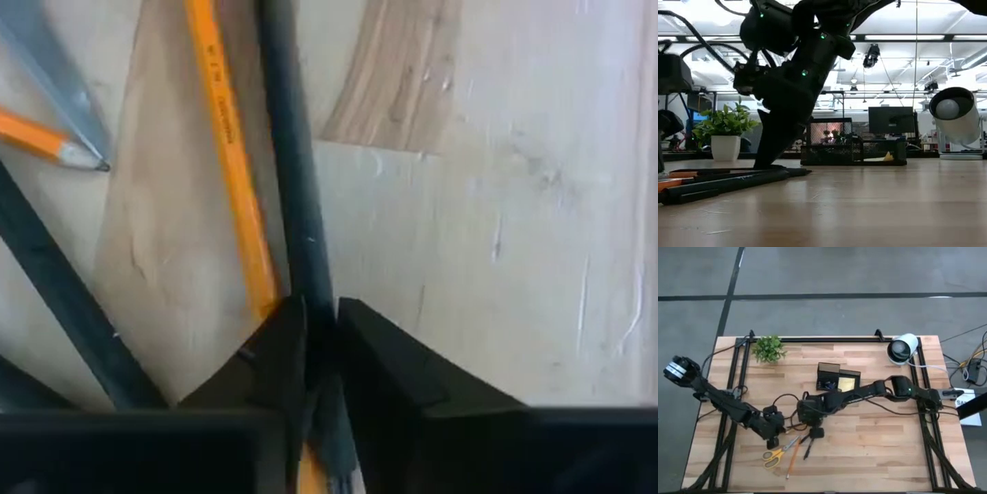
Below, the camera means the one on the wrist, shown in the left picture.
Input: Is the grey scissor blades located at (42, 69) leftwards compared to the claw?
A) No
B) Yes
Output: B)
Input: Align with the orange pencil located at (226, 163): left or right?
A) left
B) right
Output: A)
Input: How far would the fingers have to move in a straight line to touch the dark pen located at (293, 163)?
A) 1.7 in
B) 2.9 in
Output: A)
